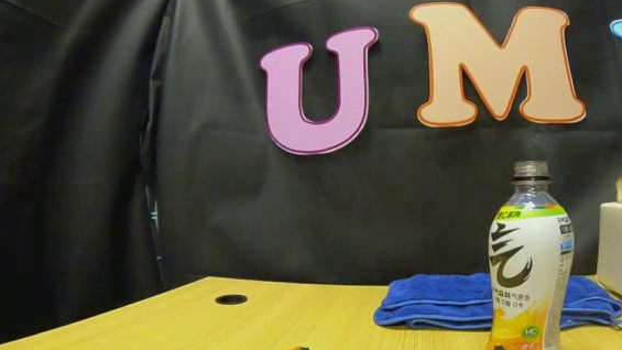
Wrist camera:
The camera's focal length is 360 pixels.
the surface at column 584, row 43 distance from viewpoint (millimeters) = 568
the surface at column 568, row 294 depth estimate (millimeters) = 367
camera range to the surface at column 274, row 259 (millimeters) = 808
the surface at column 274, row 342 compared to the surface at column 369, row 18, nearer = surface at column 274, row 342
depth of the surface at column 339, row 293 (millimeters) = 603
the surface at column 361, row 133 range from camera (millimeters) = 747
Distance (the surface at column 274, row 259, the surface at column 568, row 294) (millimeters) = 625
